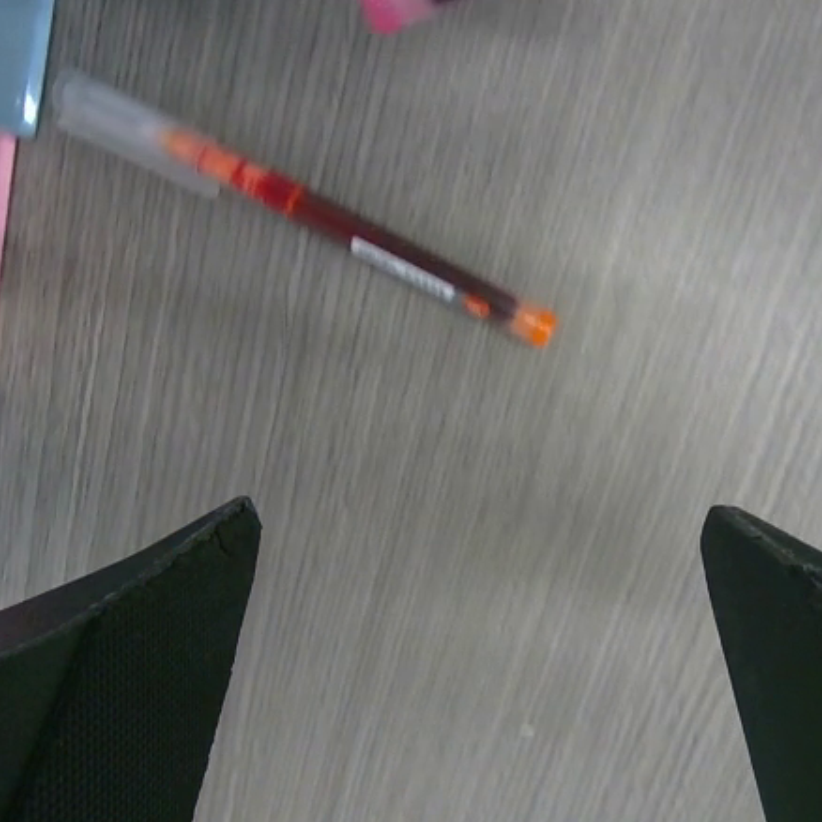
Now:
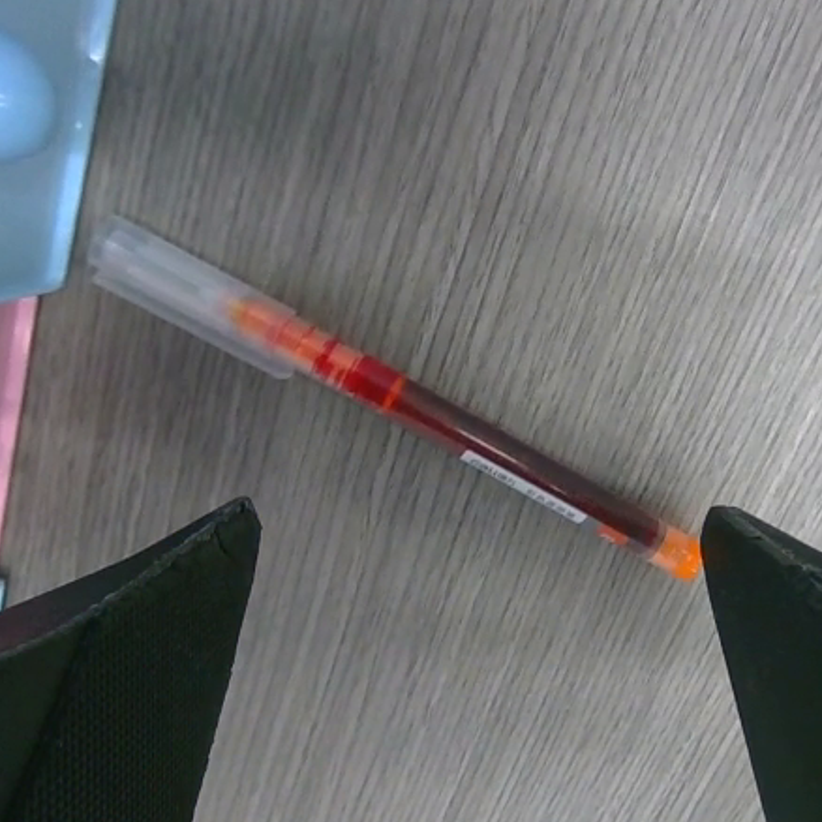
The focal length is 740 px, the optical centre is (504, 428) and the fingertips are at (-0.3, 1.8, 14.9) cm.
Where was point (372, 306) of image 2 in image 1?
[277, 135]
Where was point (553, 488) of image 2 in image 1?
[428, 270]
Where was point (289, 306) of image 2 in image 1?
[213, 135]
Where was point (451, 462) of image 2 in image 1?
[348, 261]
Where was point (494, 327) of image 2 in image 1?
[373, 146]
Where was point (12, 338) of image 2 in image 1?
out of view
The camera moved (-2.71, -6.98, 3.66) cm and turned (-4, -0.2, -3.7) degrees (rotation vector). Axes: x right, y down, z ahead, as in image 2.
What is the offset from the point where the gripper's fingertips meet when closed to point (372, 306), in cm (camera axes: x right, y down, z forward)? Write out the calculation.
In image 1: (277, 135)
Lens distortion: small
Without the rotation = (277, 135) rotated by (4, 0.2, 3.7) degrees = (294, 59)
Disparity in y = 59 - 306 = -247 px
Pixels from centre = 59 - 428 = -369 px
Depth = (focal length · move down - pixels from centre · move ahead) / disparity = (740 · (-6.98) - (-369) · 3.66) / (-247) = (-5165.2 - (-1350.54)) / (-247) = -3814.66 / (-247) = 15.4 cm
Right of the camera = (x - centre x) · depth / focal length = (372 - 504) · 15.4 / 740 = -2.7 cm
Down from the camera = (y - centre y) · depth / focal length = (306 - 428) · 15.4 / 740 = -2.5 cm
Offset = (right, down, depth) - fingertips = (-2.7, -2.5, 15.4) - (-0.3, 1.8, 14.9) = (-2.4, -4.3, 0.5) cm
Between the fingers? no
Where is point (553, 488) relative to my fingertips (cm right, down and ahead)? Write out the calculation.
In image 1: (428, 270)
Lens distortion: small
Without the rotation = (428, 270) rotated by (4, 0.2, 3.7) degrees = (441, 211)
Disparity in y = 211 - 488 = -277 px
Pixels from centre = 211 - 428 = -217 px
Depth = (focal length · move down - pixels from centre · move ahead) / disparity = (740 · (-6.98) - (-217) · 3.66) / (-277) = (-5165.2 - (-794.22)) / (-277) = -4370.98 / (-277) = 15.8 cm
Right of the camera = (x - centre x) · depth / focal length = (553 - 504) · 15.8 / 740 = 1.0 cm
Down from the camera = (y - centre y) · depth / focal length = (488 - 428) · 15.8 / 740 = 1.3 cm
Offset = (right, down, depth) - fingertips = (1.0, 1.3, 15.8) - (-0.3, 1.8, 14.9) = (1.3, -0.5, 0.9) cm
Between the fingers? maybe
